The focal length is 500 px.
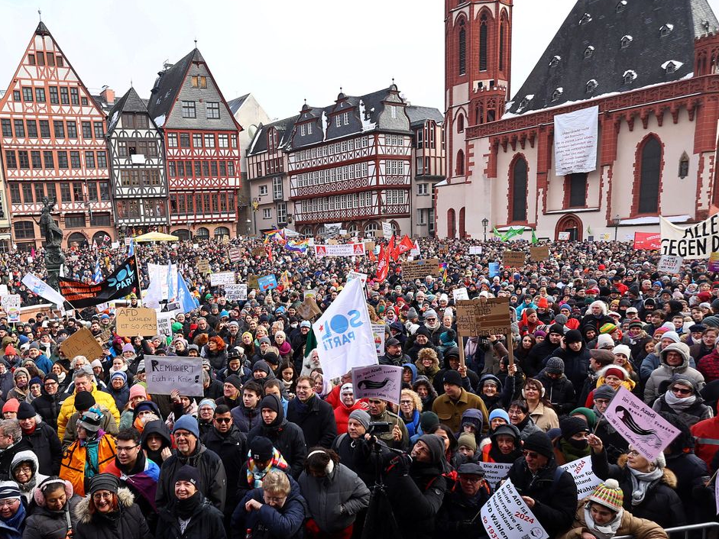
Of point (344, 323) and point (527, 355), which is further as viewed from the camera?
point (527, 355)

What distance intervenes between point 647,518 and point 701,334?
15.9ft

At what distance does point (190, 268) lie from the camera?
83.8 ft

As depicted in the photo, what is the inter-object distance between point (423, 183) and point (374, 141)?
7.27 metres

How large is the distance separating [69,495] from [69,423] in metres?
1.57

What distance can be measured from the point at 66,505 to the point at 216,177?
47186 millimetres

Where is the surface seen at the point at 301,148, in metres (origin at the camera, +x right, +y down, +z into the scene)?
(-6.42, -12.90, 52.50)

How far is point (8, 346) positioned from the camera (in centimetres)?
835

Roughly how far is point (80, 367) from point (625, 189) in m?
39.6

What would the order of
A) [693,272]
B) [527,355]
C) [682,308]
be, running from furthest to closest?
[693,272]
[682,308]
[527,355]

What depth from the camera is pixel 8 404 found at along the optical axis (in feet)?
16.5

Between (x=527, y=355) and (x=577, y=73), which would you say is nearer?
(x=527, y=355)

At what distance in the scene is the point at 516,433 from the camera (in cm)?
430

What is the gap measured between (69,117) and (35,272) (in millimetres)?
19902

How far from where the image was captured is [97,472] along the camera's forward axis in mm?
4139

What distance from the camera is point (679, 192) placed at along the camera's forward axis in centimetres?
3576

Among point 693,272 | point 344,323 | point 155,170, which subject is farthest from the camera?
point 155,170

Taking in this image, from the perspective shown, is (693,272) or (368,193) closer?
(693,272)

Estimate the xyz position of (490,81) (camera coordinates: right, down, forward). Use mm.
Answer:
(11205, -16601, 45813)

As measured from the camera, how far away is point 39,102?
37709 mm

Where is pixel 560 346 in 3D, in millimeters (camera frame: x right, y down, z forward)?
(2816, 1102, 7639)

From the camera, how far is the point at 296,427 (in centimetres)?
454

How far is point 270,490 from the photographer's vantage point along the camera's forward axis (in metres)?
3.48
